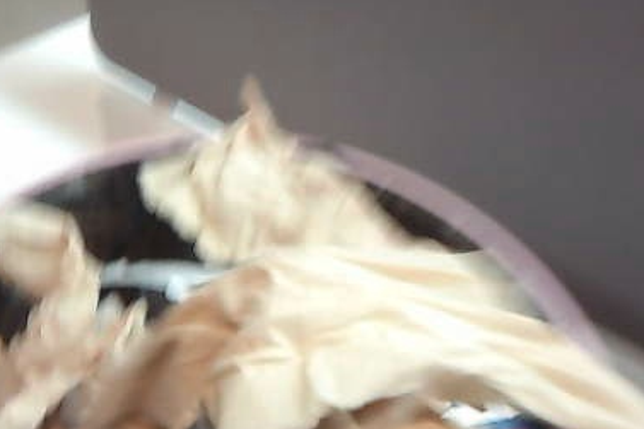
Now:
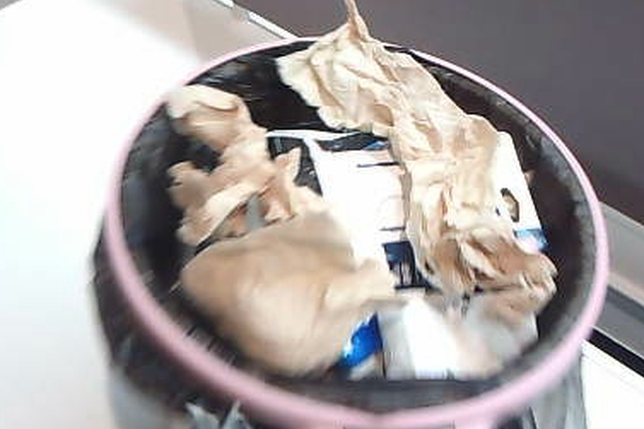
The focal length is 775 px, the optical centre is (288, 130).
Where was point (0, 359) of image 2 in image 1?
out of view
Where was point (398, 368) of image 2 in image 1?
out of view
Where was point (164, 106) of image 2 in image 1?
out of view
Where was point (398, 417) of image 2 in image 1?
out of view
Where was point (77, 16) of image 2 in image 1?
out of view
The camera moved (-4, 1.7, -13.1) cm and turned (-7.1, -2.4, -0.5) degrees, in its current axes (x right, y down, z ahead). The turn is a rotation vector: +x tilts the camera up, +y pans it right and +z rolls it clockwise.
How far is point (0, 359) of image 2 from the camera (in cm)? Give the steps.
Match in image 1: out of view, so can't triangulate
Depth ≈ 59.8 cm
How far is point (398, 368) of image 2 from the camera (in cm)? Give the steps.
Match in image 1: out of view, so can't triangulate
Depth ≈ 34.7 cm
